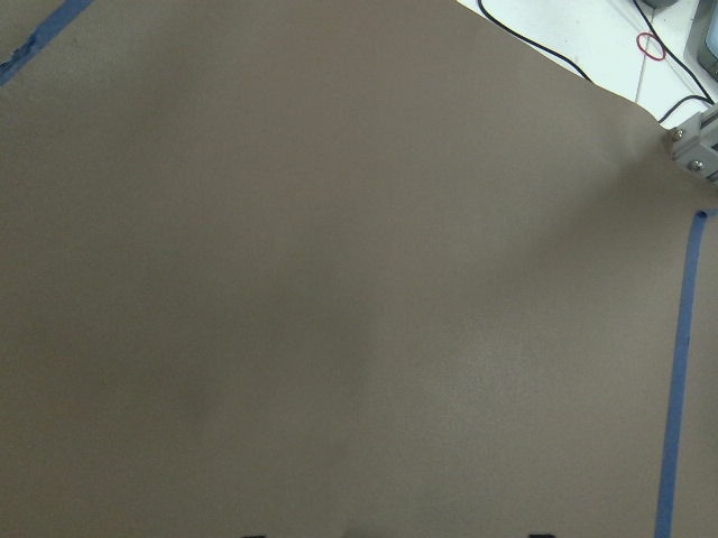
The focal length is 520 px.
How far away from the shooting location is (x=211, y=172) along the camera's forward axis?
26.4 centimetres

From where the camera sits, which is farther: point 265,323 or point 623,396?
point 623,396

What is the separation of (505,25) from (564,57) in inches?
2.90

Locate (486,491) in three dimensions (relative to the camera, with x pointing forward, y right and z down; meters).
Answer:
(0.248, 0.060, 0.104)

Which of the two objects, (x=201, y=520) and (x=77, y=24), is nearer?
(x=201, y=520)

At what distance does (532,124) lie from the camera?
0.350 metres

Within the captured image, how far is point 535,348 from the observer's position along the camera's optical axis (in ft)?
0.938

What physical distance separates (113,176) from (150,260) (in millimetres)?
46

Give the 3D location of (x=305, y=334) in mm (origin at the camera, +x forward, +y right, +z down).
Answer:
(249, -26, 30)

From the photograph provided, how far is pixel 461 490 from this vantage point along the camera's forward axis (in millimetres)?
244

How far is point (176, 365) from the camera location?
225 mm

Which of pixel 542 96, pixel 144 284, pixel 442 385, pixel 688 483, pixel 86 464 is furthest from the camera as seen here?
pixel 542 96

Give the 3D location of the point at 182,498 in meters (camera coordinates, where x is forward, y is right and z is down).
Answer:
(0.208, -0.071, 0.090)

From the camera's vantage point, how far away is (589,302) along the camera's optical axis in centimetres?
30.9

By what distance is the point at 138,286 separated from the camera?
0.233m

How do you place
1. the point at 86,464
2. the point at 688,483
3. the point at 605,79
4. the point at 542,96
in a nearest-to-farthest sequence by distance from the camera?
the point at 86,464, the point at 688,483, the point at 542,96, the point at 605,79

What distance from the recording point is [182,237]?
247 millimetres

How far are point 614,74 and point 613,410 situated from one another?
17.20 inches

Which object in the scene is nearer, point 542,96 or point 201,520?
point 201,520

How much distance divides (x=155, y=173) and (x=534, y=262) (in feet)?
0.701

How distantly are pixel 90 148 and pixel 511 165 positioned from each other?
23.9cm

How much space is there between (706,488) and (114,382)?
0.310 meters

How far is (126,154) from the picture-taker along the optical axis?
0.253 metres
